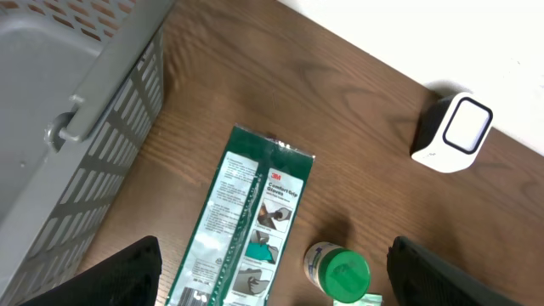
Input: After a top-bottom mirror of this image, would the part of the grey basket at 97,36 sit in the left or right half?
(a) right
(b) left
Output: b
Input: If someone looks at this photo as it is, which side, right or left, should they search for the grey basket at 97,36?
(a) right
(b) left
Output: b
